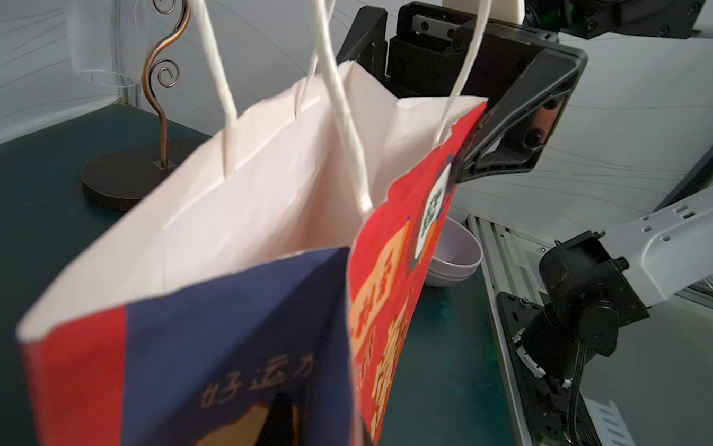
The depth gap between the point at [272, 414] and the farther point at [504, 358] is 0.37 m.
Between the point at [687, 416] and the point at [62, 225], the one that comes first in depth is the point at [62, 225].
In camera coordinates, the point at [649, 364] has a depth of 0.53 m.
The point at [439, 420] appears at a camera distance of 0.35 m.
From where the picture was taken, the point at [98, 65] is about 0.30 m away.
